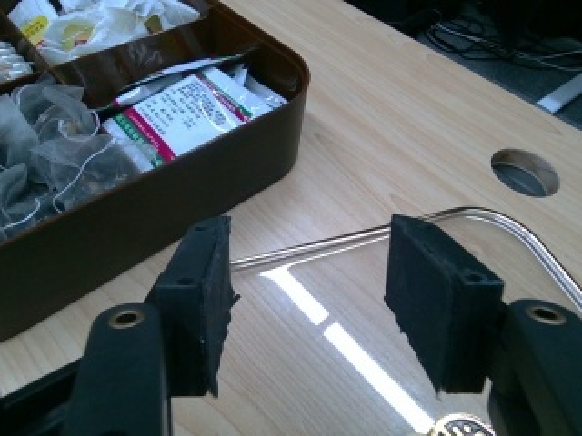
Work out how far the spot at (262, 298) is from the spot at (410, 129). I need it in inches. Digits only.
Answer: 7.4
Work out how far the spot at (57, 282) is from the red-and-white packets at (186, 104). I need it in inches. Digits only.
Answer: 4.7
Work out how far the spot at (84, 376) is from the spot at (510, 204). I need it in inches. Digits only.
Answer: 11.5
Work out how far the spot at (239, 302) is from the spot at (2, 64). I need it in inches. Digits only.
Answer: 8.4
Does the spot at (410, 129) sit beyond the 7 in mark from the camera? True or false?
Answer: True.
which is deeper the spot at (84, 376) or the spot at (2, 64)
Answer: spot at (2, 64)
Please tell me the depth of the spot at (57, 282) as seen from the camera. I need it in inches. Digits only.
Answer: 7.3
